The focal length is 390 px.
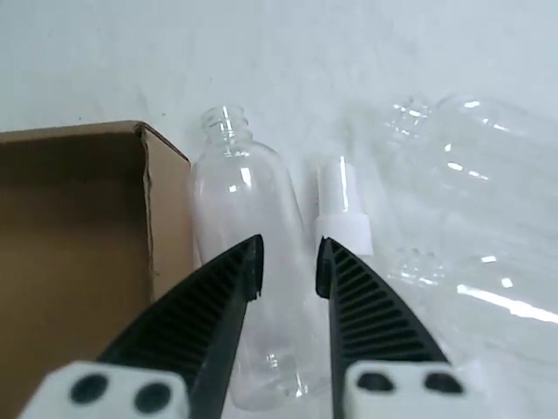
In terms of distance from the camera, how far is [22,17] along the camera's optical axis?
20.8 cm

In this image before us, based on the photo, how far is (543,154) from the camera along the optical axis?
169mm

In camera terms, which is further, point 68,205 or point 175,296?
point 68,205

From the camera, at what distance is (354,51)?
187mm

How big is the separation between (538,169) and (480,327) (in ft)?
0.234

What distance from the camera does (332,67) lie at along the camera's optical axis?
0.186 meters

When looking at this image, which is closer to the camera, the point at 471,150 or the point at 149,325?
the point at 149,325

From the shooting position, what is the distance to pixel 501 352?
0.158m

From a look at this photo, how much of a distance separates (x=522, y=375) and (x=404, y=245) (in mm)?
67

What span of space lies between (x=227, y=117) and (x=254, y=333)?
99mm

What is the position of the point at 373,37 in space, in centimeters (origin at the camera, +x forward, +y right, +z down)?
(18.7, 4.1, -8.2)

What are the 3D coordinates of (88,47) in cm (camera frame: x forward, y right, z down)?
(20.1, -10.1, -8.3)

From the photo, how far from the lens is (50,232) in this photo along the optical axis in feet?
0.608

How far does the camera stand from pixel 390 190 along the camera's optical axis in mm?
173

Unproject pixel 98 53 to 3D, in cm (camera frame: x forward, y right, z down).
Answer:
(20.0, -9.5, -7.9)

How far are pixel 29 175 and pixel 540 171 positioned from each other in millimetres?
226

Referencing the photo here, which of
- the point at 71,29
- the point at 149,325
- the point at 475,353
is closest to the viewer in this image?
the point at 149,325

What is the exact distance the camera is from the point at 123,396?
0.069m

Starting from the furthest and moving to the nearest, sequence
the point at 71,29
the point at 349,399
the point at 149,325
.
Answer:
1. the point at 71,29
2. the point at 149,325
3. the point at 349,399

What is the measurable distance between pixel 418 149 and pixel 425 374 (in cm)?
11.9

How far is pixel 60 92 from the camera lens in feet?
0.649

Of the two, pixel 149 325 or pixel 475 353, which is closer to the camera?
pixel 149 325

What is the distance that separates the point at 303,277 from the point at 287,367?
3.8 centimetres
